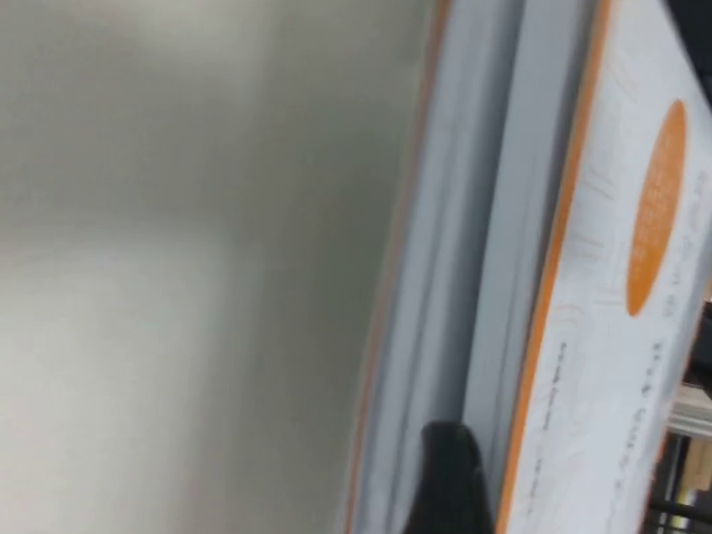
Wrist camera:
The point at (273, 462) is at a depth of 183 millimetres.
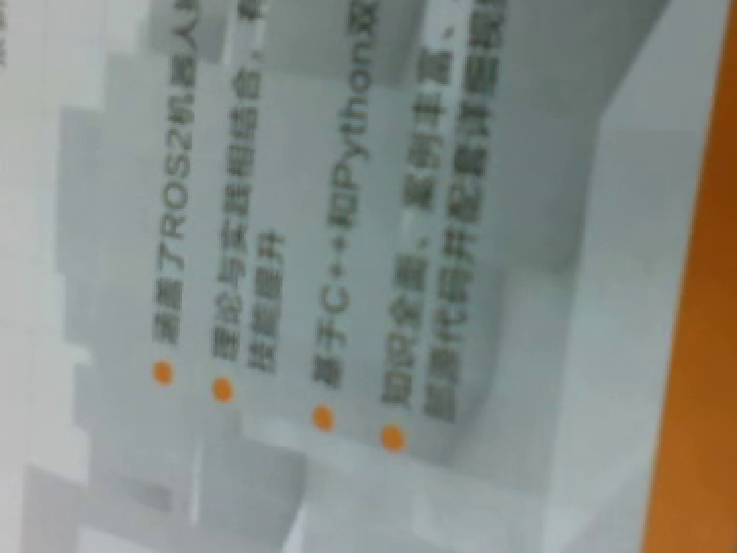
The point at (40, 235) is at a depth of 148 millimetres.
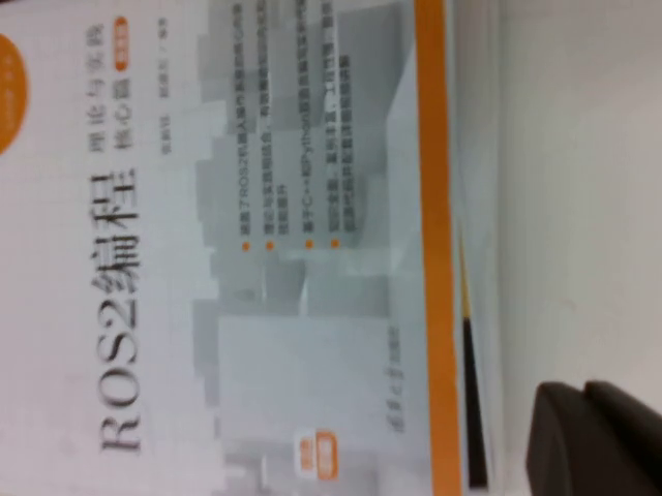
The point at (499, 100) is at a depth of 253 millimetres.
